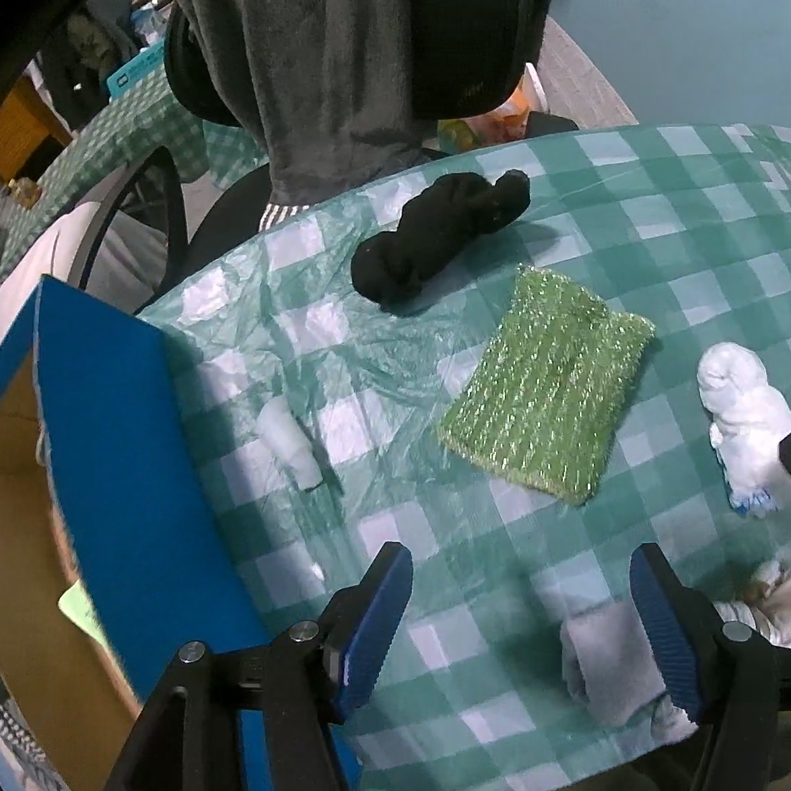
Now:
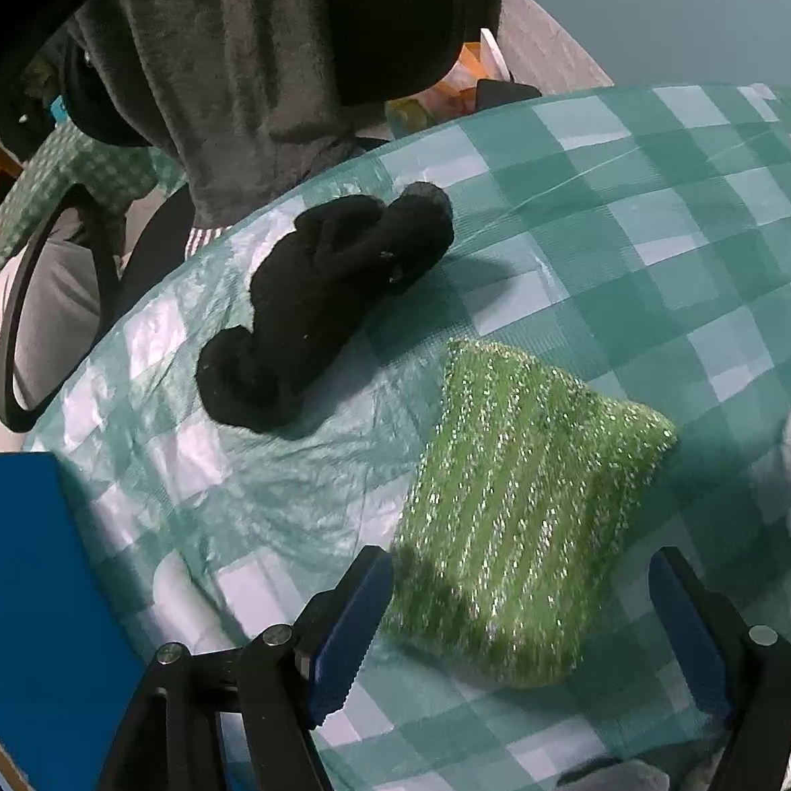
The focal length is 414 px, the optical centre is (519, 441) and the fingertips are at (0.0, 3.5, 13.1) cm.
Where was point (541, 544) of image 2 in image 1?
[570, 385]
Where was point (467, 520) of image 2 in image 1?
[524, 365]
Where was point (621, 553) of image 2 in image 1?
[624, 406]
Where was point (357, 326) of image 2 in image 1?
[460, 250]
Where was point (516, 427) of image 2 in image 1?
[558, 313]
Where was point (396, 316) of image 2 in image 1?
[484, 250]
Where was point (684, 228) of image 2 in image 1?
[669, 219]
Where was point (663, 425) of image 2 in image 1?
[649, 325]
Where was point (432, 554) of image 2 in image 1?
[498, 386]
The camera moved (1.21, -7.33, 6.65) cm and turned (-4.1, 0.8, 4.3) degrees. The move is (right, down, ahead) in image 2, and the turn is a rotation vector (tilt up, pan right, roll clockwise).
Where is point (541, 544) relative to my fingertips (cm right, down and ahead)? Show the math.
In image 1: (570, 385)
Lens distortion: small
Corrected for the turn = (570, 385) rotated by (4.1, -0.8, -4.3) degrees = (559, 351)
Parallax in y = 351 - 544 = -193 px
Pixels from centre = 351 - 441 = -90 px
Depth = (focal length * move down - pixels from centre * move ahead) / parallax = (414 * (-7.33) - (-90) * 6.65) / (-193) = (-3034.62 - (-598.5)) / (-193) = -2436.12 / (-193) = 12.6 cm
Right of the camera = (x - centre x) * depth / focal length = (541 - 519) * 12.6 / 414 = 0.7 cm
Down from the camera = (y - centre y) * depth / focal length = (544 - 441) * 12.6 / 414 = 3.1 cm
Offset = (right, down, depth) - fingertips = (0.7, 3.1, 12.6) - (0.0, 3.5, 13.1) = (0.7, -0.4, -0.5) cm
Between the fingers? yes
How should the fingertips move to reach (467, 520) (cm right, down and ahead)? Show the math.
In image 1: (524, 365)
Lens distortion: small
Corrected for the turn = (524, 365) rotated by (4.1, -0.8, -4.3) degrees = (511, 334)
Parallax in y = 334 - 520 = -186 px
Pixels from centre = 334 - 441 = -107 px
Depth = (focal length * move down - pixels from centre * move ahead) / parallax = (414 * (-7.33) - (-107) * 6.65) / (-186) = (-3034.62 - (-711.55)) / (-186) = -2323.07 / (-186) = 12.5 cm
Right of the camera = (x - centre x) * depth / focal length = (467 - 519) * 12.5 / 414 = -1.6 cm
Down from the camera = (y - centre y) * depth / focal length = (520 - 441) * 12.5 / 414 = 2.4 cm
Offset = (right, down, depth) - fingertips = (-1.6, 2.4, 12.5) - (0.0, 3.5, 13.1) = (-1.6, -1.1, -0.6) cm
Between the fingers? maybe
